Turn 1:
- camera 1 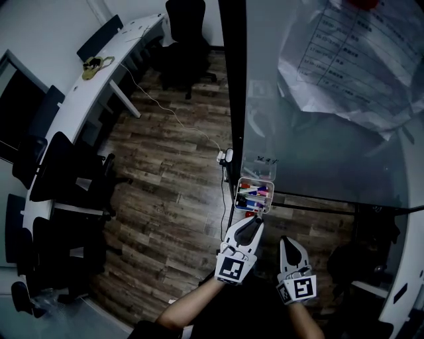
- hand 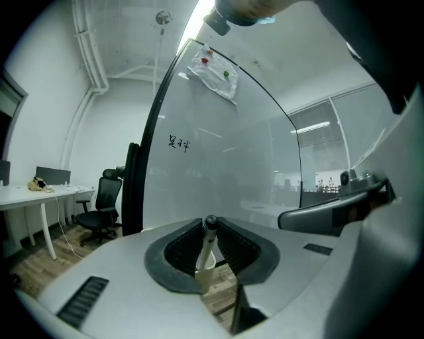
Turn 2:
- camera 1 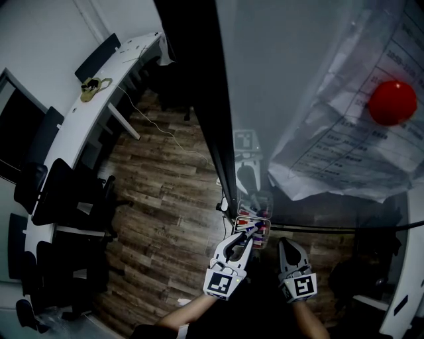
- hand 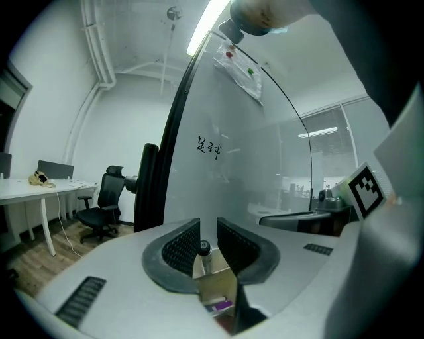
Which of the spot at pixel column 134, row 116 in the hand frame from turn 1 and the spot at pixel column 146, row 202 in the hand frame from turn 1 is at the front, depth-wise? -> the spot at pixel column 146, row 202 in the hand frame from turn 1
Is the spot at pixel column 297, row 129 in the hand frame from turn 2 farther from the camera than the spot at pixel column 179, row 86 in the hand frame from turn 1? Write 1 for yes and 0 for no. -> 1
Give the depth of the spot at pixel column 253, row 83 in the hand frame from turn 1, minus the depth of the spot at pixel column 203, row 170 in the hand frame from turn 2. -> 27.0cm
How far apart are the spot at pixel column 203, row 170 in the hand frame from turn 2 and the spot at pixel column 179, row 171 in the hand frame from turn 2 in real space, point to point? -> 4.0cm
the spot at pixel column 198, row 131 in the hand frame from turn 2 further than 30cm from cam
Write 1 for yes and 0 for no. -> 0
